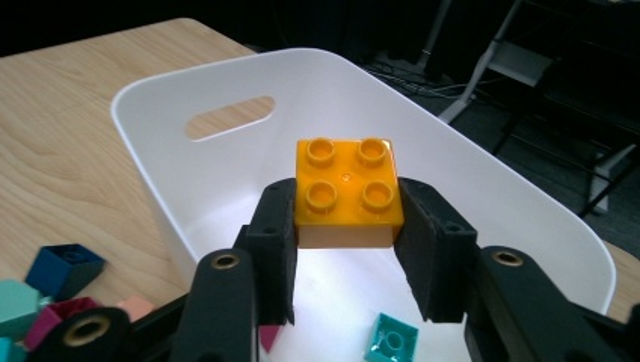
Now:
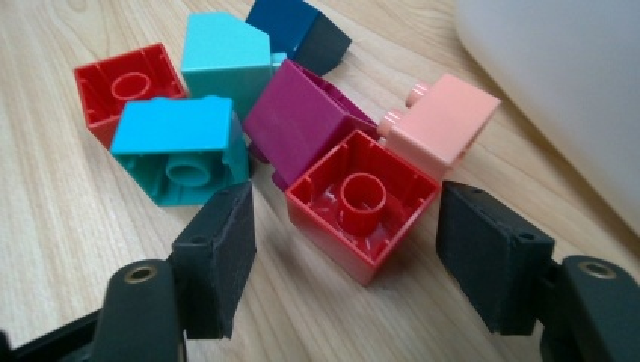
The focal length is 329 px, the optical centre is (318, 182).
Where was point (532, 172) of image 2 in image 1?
hidden
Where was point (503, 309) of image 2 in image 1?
on the gripper
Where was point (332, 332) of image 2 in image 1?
out of view
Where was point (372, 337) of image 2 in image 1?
out of view
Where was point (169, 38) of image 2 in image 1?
out of view
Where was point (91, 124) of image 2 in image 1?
out of view
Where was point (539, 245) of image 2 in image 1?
on the gripper
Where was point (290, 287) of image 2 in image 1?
out of view
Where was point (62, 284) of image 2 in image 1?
out of view
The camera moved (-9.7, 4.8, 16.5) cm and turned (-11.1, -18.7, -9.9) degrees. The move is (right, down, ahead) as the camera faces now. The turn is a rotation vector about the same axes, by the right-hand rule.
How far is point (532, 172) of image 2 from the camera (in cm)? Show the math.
Same point in image 1: hidden, so can't triangulate
Depth by eye ≈ 12.1 cm
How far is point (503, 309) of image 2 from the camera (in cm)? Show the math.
Same point in image 1: it moves with the camera, so can't triangulate
Depth by eye ≈ 6.7 cm
